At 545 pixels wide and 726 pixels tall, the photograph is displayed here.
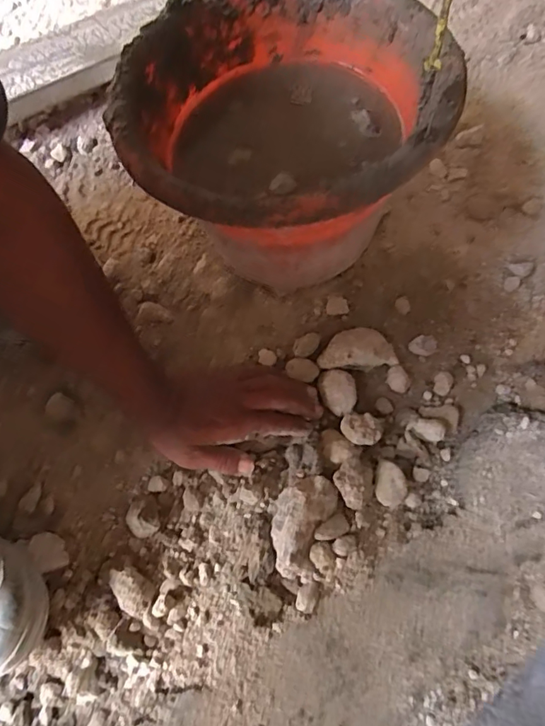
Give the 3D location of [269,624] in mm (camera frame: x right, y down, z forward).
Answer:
(-2, 201, 404)

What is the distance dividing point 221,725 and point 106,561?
0.16 m

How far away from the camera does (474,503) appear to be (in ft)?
1.42

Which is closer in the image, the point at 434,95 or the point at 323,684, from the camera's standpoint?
the point at 434,95

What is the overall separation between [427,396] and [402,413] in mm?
35

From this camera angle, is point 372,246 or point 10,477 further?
point 372,246

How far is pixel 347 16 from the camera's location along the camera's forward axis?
450 millimetres

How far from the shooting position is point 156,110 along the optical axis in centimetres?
43.4

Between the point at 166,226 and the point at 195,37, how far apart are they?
0.21 meters

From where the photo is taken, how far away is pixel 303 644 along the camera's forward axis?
40.8 centimetres

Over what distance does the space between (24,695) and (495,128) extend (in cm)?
76.6

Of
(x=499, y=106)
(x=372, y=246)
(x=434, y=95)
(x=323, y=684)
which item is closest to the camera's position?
(x=434, y=95)

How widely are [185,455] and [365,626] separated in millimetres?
202

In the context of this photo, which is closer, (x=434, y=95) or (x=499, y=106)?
(x=434, y=95)

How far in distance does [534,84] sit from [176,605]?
0.74 m

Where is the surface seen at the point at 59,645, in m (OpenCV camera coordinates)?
(-0.178, 0.235, 0.441)

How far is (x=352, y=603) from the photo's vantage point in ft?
1.36

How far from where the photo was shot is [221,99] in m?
0.48

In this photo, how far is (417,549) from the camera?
425mm

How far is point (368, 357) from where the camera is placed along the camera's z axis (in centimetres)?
47.4

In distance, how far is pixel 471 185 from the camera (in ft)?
1.90

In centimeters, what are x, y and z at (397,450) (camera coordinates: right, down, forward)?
(11.4, 7.9, 46.1)

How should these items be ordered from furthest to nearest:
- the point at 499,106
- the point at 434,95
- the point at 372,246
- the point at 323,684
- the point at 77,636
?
1. the point at 499,106
2. the point at 372,246
3. the point at 77,636
4. the point at 323,684
5. the point at 434,95
